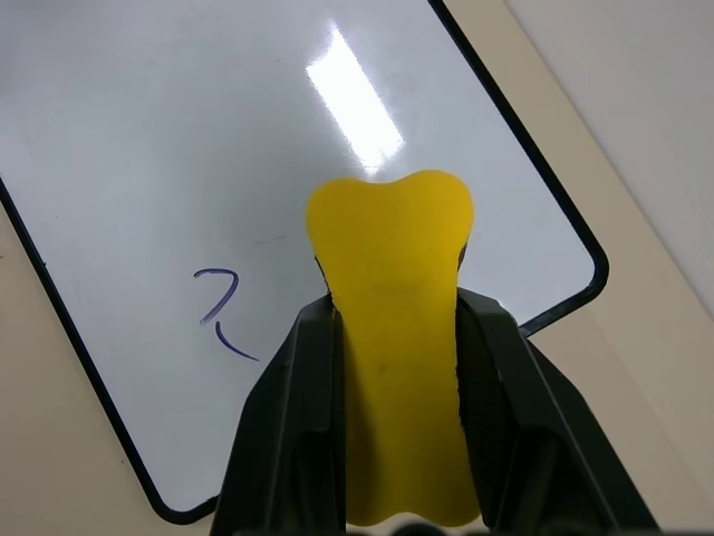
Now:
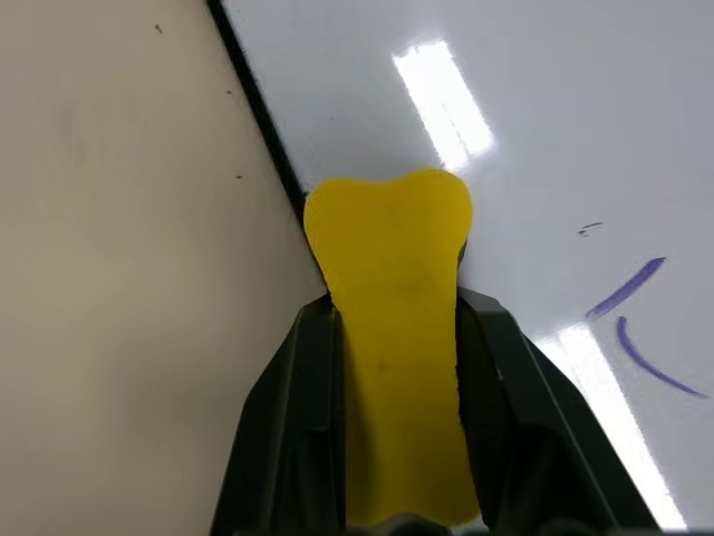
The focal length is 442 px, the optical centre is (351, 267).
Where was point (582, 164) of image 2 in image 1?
[190, 238]
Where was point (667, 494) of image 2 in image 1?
hidden
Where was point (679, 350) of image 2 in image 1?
[250, 338]
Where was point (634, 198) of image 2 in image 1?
[219, 254]
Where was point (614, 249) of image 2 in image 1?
[211, 285]
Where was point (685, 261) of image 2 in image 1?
[249, 288]
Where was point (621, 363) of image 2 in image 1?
[221, 349]
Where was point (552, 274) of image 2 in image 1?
[179, 302]
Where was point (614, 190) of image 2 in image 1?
[208, 251]
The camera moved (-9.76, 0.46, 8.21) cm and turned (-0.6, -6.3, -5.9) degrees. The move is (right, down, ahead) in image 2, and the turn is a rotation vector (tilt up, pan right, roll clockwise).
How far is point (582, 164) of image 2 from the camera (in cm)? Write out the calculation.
In image 1: (190, 238)
Lens distortion: small
Corrected for the turn = (190, 238) rotated by (0.6, 6.3, 5.9) degrees = (247, 221)
Parallax in x = 247 - 582 = -335 px
Pixels from centre = 247 - 351 = -104 px
Depth = (focal length * move right - pixels from centre * move ahead) / parallax = (442 * (-9.76) - (-104) * 8.21) / (-335) = (-4313.92 - (-853.84)) / (-335) = -3460.08 / (-335) = 10.3 cm
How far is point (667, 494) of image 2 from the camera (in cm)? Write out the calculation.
In image 1: hidden, so can't triangulate
Depth by eye ≈ 9.7 cm
